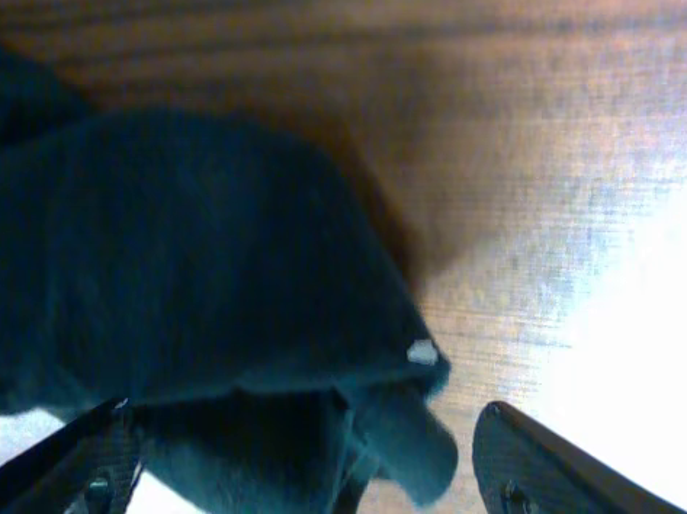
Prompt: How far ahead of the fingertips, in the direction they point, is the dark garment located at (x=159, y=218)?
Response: 31 millimeters

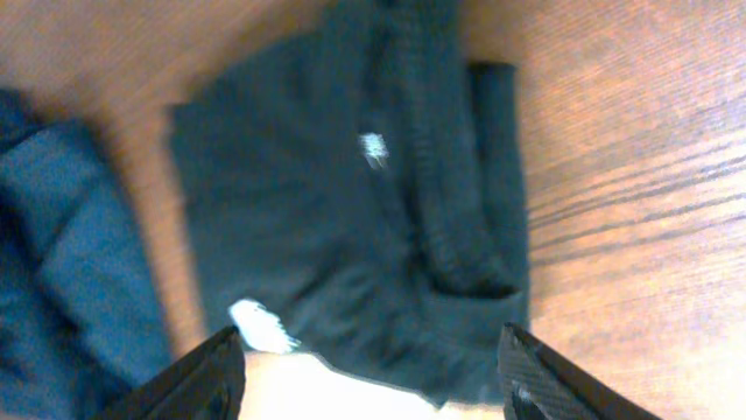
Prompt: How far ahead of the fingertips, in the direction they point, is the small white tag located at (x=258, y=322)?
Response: 84 millimeters

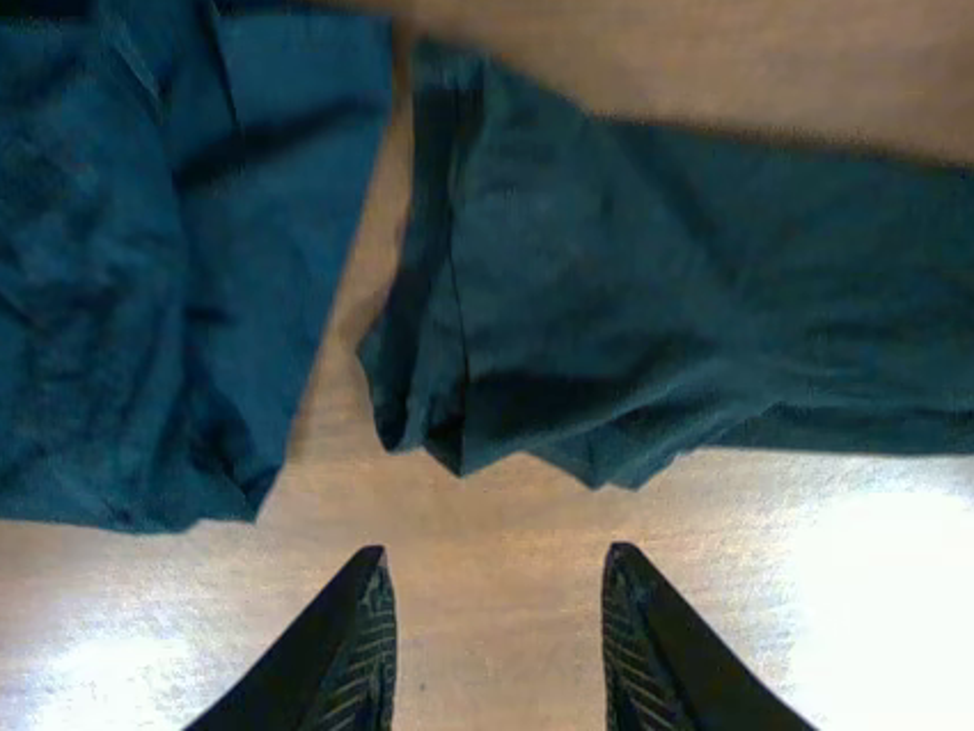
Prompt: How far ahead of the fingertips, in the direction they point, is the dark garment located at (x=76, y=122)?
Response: 203 millimeters

